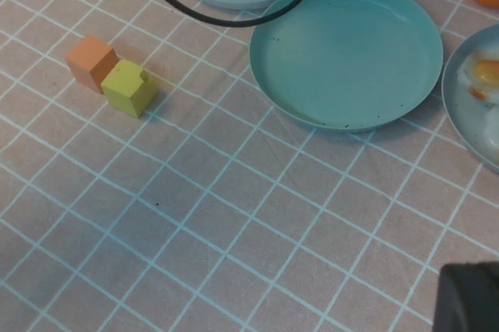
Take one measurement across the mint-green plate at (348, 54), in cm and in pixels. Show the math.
Physical size ≈ 18.3 cm
Opposite edges: (279, 108), (419, 6)
Size in the image = √((419 − 279)² + (108 − 6)²) = 173 px
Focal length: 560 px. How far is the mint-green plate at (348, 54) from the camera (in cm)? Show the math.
Depth = focal length × physical size / size in the image = 560 × 18.3 / 173 = 59.2 cm
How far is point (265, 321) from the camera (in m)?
0.447
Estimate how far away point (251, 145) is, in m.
0.528
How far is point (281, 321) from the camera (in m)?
0.447
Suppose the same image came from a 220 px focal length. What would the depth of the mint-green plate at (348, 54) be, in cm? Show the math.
Depth = focal length × physical size / size in the image = 220 × 18.3 / 173 = 23.3 cm
